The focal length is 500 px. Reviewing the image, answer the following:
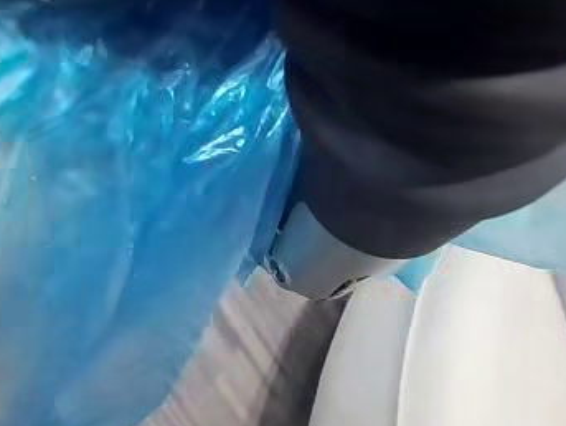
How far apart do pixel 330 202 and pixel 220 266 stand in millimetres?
28

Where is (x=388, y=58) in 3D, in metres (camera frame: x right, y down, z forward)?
(0.013, -0.019, 0.062)

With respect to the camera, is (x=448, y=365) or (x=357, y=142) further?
(x=448, y=365)

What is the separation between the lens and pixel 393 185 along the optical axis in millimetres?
85

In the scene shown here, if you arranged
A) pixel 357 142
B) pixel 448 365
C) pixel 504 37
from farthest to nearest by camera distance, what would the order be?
pixel 448 365, pixel 357 142, pixel 504 37

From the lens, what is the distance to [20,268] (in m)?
0.10

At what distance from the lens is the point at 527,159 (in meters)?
0.07

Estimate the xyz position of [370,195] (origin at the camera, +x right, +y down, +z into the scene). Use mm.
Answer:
(16, -3, 91)

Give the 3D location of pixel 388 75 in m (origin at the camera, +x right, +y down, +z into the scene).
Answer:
(0.013, -0.018, 0.064)

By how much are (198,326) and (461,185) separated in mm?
63

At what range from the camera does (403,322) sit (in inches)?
30.42

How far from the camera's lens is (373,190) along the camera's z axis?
89 mm

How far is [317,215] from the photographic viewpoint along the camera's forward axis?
0.10 m

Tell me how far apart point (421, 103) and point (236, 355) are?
854mm

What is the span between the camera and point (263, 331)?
0.93m

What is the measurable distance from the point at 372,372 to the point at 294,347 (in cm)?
24.8

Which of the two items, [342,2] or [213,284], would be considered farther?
[213,284]

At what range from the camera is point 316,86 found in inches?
3.03

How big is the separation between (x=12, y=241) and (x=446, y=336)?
0.69 m

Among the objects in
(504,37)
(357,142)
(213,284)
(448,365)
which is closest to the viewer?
(504,37)

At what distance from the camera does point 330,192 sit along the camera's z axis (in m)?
0.10

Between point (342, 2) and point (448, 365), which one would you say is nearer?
point (342, 2)
